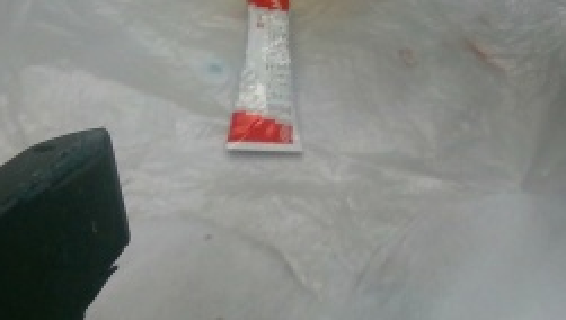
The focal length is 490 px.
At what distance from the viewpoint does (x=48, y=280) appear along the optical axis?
0.227 feet

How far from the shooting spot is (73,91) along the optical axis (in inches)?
9.58

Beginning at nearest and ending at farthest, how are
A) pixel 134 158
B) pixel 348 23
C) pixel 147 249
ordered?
pixel 147 249 < pixel 134 158 < pixel 348 23

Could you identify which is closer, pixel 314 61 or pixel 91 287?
pixel 91 287

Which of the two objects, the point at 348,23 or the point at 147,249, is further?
the point at 348,23

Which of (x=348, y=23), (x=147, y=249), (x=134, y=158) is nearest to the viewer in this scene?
(x=147, y=249)

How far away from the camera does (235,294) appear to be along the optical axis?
186 millimetres

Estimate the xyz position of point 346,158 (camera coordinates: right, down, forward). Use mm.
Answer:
(30, 0, 225)

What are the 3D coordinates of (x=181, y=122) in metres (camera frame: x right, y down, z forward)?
(-0.046, -0.017, 0.235)

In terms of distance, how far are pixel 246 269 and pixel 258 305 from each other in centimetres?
1.5

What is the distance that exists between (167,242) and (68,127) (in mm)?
75

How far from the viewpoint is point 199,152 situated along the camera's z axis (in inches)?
8.89

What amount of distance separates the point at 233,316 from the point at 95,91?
0.130m

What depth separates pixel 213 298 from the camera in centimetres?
18.5

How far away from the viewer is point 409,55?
0.888 feet

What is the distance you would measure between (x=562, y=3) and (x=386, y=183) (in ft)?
0.664

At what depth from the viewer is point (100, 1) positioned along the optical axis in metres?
0.285

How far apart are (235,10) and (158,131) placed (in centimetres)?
9.7

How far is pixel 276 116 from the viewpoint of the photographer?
0.761ft

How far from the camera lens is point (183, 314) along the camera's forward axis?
0.182m

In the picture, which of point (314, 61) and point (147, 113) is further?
point (314, 61)

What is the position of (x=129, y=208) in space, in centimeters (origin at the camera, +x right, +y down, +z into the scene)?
(-6.2, 2.0, 20.9)

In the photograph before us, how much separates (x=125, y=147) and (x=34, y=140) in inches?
1.48
